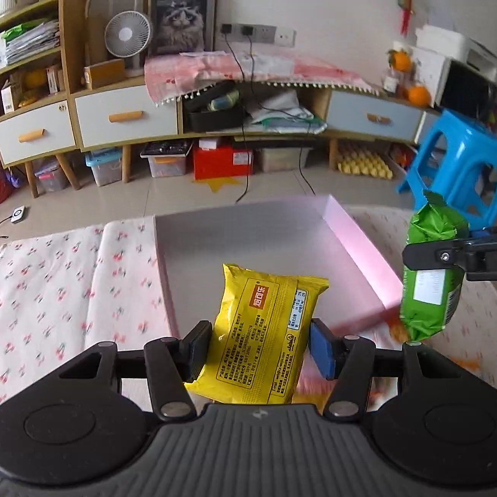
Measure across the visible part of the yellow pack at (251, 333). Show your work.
True span ~ 4.7 cm
Opposite edges: (215, 322), (304, 350)
Apparent span = sqrt((304 - 215)**2 + (350 - 322)**2) = 93 px
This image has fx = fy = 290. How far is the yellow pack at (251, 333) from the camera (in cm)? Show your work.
Depth = focal length * true span / apparent span = 290 * 4.7 / 93 = 14.7 cm
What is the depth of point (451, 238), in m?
0.152
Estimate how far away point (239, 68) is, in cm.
79.0
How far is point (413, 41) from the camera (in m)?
0.915
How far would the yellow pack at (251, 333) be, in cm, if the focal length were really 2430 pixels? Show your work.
Depth = focal length * true span / apparent span = 2430 * 4.7 / 93 = 122.8 cm
